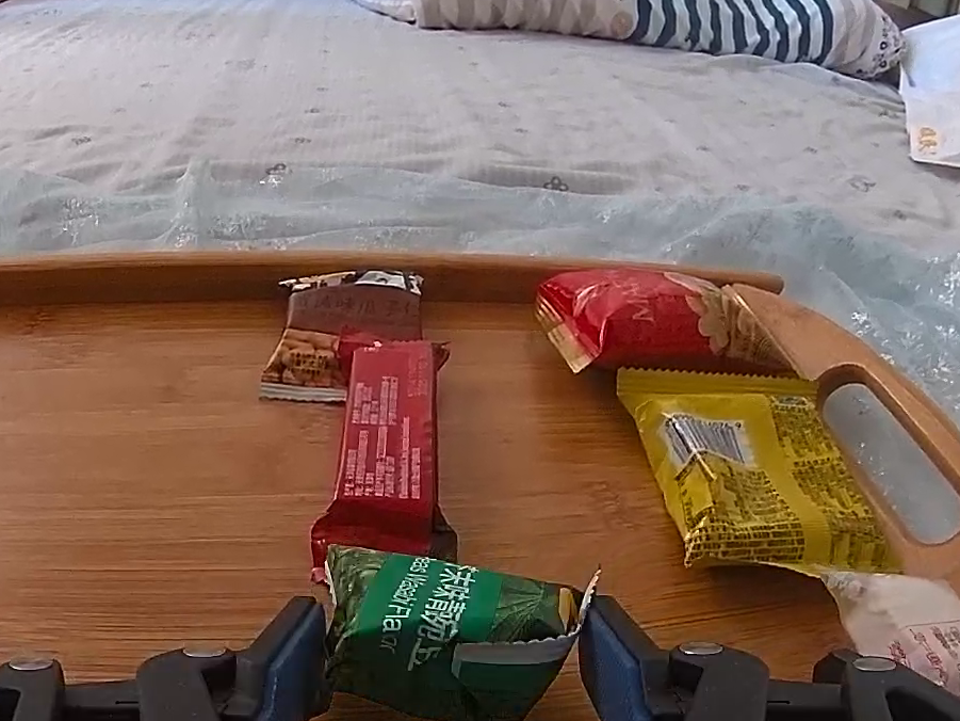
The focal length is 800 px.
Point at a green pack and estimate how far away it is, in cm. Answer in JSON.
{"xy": [448, 641], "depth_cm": 13.6}
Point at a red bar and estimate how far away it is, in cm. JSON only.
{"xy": [389, 454], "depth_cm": 20.9}
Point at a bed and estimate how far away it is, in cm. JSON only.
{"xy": [357, 102], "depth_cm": 58.1}
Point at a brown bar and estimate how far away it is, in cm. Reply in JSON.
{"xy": [346, 332], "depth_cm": 26.0}
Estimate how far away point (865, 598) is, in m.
0.172
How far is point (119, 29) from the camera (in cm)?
81.9
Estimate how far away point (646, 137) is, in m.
0.606
